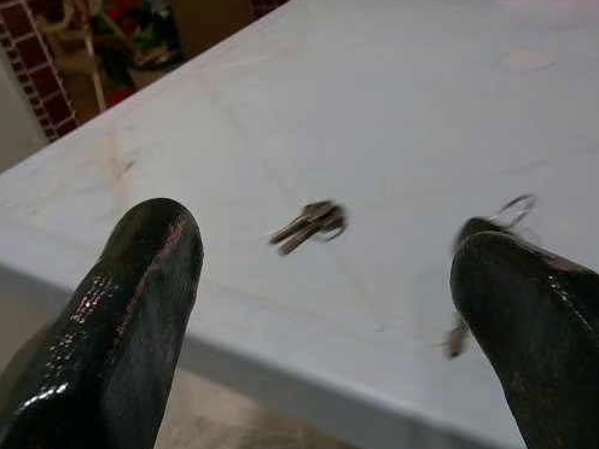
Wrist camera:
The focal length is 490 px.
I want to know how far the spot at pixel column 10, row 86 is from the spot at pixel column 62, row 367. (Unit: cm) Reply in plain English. Around 91.7cm.
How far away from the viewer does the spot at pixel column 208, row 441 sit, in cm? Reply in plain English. I'd estimate 100.4cm.
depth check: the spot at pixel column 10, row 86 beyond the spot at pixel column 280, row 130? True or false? True.
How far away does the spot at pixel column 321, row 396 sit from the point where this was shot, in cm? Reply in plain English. The spot at pixel column 321, row 396 sits about 23.2cm away.
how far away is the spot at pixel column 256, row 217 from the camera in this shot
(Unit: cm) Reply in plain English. Close to 32.5cm.
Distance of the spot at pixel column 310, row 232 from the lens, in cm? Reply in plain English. Estimated at 30.3cm.
